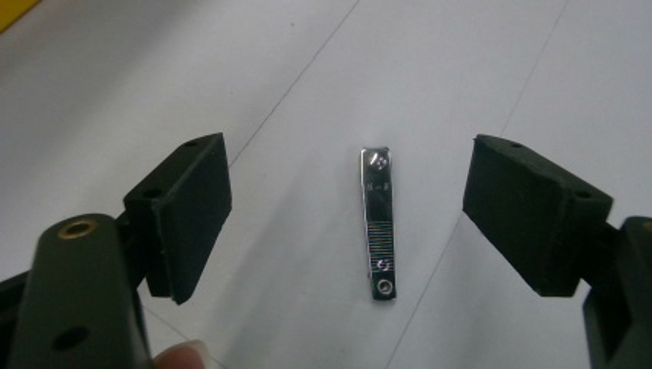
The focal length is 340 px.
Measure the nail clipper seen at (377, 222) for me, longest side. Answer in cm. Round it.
6

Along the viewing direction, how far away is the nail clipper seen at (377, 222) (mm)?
125

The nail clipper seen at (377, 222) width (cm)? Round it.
1

